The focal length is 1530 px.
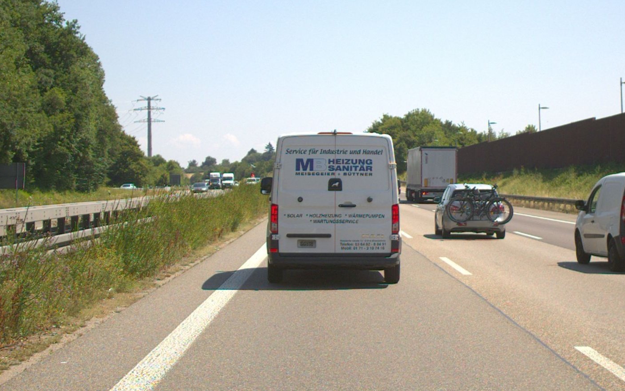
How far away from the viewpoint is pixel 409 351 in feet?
46.0

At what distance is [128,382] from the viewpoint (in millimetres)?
11817

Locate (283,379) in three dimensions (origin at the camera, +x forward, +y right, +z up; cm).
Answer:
(1205, -23, -144)

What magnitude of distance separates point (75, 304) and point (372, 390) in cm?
647

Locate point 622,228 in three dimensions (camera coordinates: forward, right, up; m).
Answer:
(27.26, 5.55, -0.58)

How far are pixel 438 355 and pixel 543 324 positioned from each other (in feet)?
11.1

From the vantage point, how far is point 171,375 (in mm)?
12292

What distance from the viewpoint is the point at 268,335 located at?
15.5 meters

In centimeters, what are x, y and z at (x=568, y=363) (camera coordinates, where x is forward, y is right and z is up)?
(1326, 223, -145)

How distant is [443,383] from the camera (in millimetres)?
11864

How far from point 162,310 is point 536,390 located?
308 inches

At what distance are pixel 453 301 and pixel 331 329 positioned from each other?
409 centimetres

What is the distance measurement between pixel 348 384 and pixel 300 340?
128 inches

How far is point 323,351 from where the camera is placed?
14106 mm

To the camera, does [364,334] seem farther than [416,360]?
Yes

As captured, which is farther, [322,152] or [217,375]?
[322,152]

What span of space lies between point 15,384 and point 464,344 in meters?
4.66

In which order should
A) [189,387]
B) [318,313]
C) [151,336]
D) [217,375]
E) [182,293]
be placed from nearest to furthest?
[189,387]
[217,375]
[151,336]
[318,313]
[182,293]

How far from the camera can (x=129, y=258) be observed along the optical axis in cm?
2204

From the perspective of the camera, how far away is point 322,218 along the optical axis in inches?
835

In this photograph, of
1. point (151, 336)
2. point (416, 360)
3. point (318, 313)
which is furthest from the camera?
point (318, 313)

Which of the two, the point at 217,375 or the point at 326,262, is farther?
the point at 326,262

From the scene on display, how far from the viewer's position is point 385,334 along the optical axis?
611 inches
